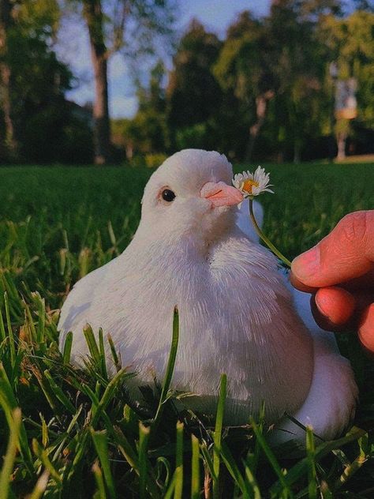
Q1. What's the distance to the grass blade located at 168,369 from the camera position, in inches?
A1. 13.3 in

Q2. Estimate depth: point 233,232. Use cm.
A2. 38.8 cm

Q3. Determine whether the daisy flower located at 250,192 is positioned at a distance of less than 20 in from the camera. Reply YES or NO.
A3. YES

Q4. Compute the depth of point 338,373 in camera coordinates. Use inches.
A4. 14.0 in

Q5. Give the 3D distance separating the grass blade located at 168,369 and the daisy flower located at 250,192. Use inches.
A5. 3.7 in

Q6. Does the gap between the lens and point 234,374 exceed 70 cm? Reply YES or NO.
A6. NO

